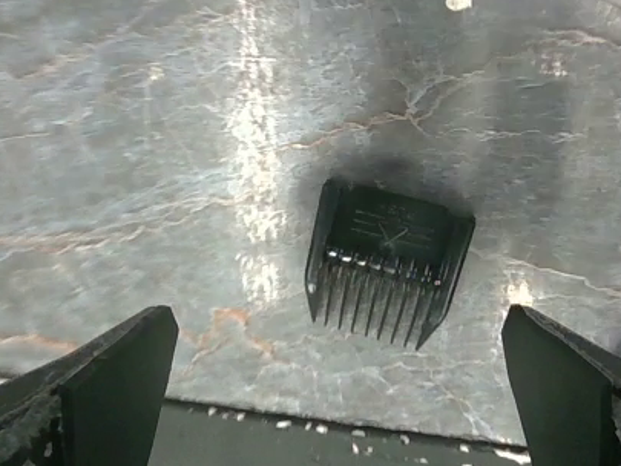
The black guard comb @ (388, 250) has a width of 2 inches.
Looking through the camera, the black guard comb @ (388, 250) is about 8 inches away.
